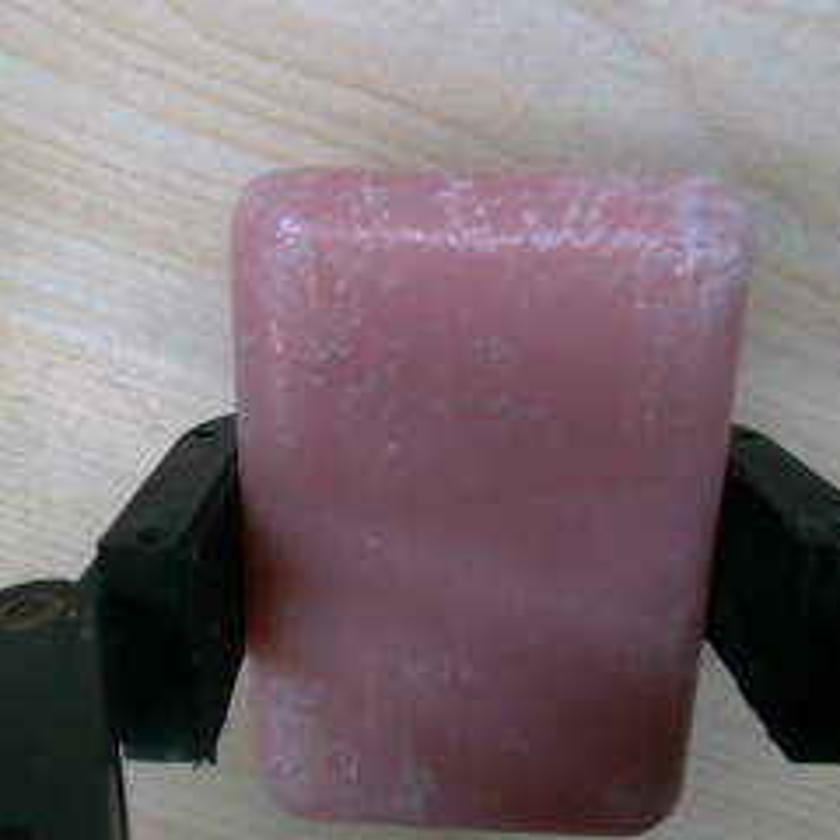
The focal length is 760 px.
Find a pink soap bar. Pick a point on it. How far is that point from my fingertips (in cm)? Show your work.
Where the fingertips would meet: pixel (461, 463), depth ≈ 11.2 cm
Pink soap bar: pixel (488, 316), depth ≈ 7.2 cm
Ahead = object depth - fingertip depth = 7.2 - 11.2 = -4.0 cm
Right of the fingertips ≈ -0.1 cm
Down from the fingertips ≈ -1.6 cm
Distance = sqrt(ahead^2 + right^2 + down^2) = sqrt((-4.0)^2 + (-0.1)^2 + (-1.6)^2) = 4.3 cm
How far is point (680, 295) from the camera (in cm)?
7.0
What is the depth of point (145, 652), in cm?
7.2
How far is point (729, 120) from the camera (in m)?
0.10
